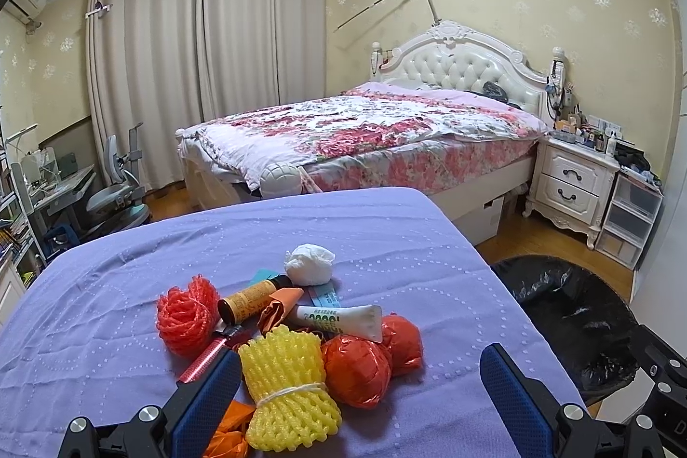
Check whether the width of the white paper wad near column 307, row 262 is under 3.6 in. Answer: yes
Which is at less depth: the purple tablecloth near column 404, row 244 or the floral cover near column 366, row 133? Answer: It's the purple tablecloth.
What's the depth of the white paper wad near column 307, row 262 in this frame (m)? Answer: The depth is 0.256 m.
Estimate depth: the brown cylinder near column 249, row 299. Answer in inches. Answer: Approximately 9.1 in.
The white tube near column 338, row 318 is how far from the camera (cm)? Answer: Close to 19.9 cm.
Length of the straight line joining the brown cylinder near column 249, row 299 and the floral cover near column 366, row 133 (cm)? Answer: Around 72.9 cm.
